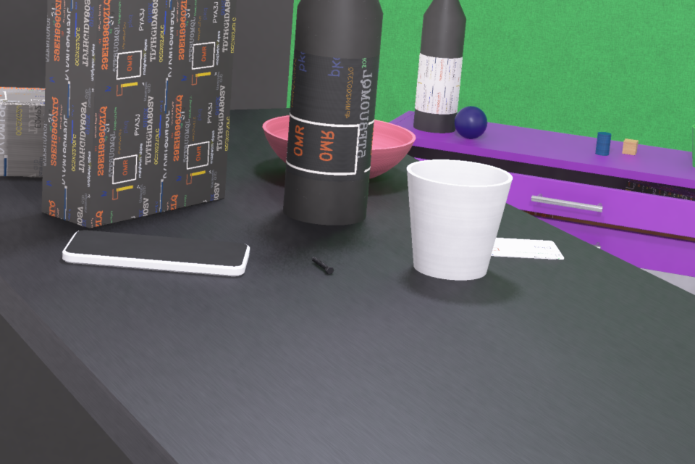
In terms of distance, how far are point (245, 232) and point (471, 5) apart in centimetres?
353.3

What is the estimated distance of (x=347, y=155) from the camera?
1460 mm

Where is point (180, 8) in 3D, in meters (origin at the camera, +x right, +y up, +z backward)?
(-0.144, 0.192, -1.428)

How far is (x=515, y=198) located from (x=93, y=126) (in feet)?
6.20

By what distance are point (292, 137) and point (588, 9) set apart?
134.54 inches

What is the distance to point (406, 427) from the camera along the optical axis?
3.417 ft

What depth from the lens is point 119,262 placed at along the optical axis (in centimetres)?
130.7

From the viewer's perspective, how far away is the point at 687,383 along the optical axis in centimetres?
115.8

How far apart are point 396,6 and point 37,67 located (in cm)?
314.6

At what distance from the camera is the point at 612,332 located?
1.25 m

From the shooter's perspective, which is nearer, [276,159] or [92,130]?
[92,130]

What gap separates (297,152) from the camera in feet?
4.82

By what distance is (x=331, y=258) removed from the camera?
137.8 centimetres

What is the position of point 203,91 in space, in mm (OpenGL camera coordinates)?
(-128, 125, -1476)

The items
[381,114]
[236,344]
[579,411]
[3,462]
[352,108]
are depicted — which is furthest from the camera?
[381,114]

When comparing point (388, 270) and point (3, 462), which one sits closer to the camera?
point (388, 270)

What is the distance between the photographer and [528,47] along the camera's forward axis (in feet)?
15.90
